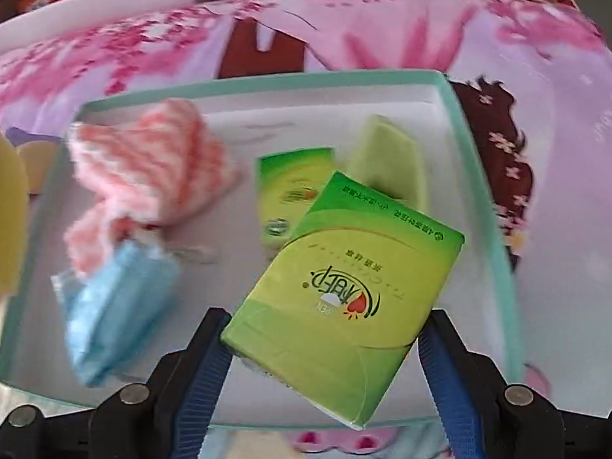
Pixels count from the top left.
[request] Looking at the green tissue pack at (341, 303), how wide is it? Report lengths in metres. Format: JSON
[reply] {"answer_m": 0.045}
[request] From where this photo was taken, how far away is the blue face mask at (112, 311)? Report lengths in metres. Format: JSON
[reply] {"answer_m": 0.177}
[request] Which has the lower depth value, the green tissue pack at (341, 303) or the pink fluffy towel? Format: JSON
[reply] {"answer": "green tissue pack"}
